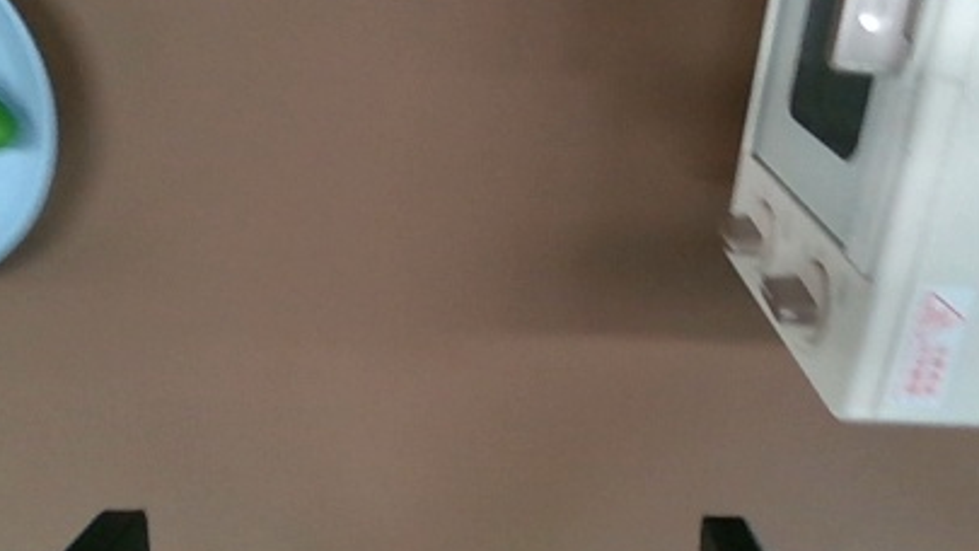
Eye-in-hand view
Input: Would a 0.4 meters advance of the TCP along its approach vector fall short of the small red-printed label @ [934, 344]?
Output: no
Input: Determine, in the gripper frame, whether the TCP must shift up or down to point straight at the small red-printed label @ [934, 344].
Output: down
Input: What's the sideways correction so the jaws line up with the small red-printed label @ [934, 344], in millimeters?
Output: right: 179 millimeters
